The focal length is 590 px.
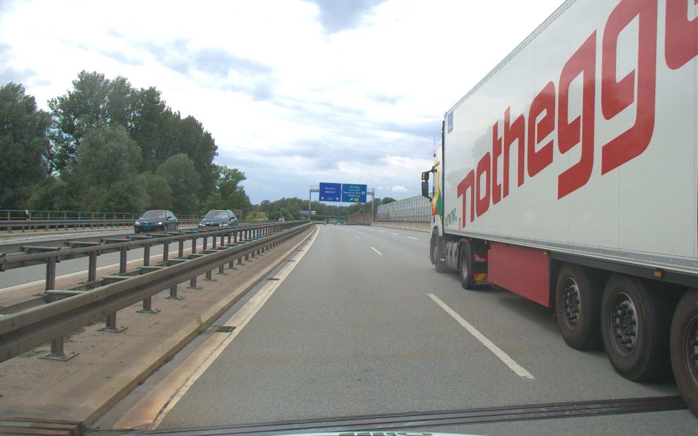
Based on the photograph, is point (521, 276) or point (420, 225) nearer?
point (521, 276)

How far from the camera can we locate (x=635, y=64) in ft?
17.7

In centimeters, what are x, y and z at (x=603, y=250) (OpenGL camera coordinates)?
(254, -35, -599)

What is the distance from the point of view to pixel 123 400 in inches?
190

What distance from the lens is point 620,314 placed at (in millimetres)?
6016

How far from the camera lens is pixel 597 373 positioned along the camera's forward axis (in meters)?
5.91

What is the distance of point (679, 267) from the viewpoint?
15.4 feet

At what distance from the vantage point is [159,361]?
6016 millimetres

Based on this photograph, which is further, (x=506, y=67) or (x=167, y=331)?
(x=506, y=67)

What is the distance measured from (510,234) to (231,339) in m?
4.56

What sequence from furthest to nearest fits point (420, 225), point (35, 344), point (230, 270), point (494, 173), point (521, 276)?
1. point (420, 225)
2. point (230, 270)
3. point (494, 173)
4. point (521, 276)
5. point (35, 344)

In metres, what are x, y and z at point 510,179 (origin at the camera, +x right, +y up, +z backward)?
(2.45, 0.53, -9.21)

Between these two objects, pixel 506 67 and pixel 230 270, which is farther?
pixel 230 270

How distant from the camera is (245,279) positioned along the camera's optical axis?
13.4 meters

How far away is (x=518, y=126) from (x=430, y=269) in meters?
9.11

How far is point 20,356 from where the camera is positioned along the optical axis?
4.19 m

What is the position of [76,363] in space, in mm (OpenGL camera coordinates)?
(-2658, -1361, -5601)

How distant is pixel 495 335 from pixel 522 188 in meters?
2.14

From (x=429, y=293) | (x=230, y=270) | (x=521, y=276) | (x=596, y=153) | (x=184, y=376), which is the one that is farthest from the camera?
(x=230, y=270)

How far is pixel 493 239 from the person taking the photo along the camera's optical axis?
10.2m

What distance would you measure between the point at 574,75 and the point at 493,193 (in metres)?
3.66

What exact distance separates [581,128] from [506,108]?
2930 millimetres

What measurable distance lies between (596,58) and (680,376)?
10.3 feet
